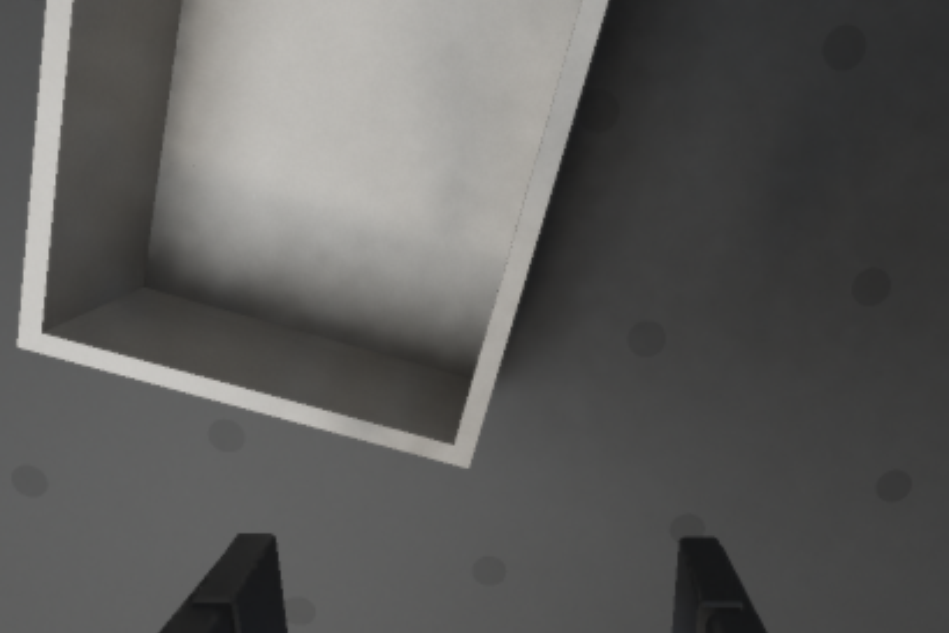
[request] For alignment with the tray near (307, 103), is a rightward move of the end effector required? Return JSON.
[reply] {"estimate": false}
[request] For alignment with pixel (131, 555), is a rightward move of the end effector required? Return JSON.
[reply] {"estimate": false}
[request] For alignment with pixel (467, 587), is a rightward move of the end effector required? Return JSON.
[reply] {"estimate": false}
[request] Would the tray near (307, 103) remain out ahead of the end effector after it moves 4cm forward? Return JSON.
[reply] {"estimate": true}
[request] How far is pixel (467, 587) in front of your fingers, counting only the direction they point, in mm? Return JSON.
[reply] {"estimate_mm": 70}
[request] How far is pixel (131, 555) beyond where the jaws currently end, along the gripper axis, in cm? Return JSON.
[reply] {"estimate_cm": 7.0}
